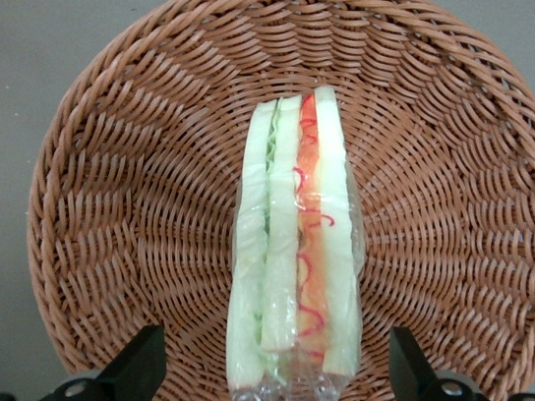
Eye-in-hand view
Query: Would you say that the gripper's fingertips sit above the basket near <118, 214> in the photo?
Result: No.
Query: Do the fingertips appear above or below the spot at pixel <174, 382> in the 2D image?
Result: Above.
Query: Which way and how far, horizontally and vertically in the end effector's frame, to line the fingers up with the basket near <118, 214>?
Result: Left by 10.8 centimetres / up by 3.6 centimetres.
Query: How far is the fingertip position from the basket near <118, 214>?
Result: 14.2 centimetres.
